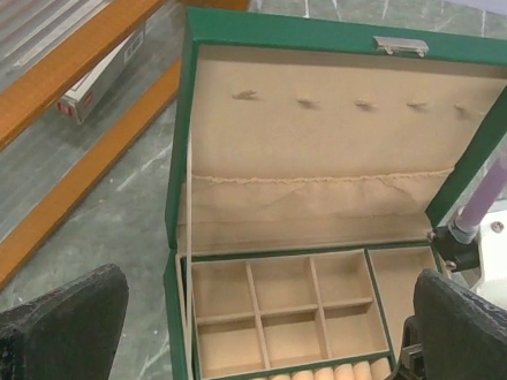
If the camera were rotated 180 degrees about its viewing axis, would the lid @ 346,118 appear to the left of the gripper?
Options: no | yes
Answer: yes
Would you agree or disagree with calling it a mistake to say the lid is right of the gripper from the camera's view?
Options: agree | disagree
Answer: disagree
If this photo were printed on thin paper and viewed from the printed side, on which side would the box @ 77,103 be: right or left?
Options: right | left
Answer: left
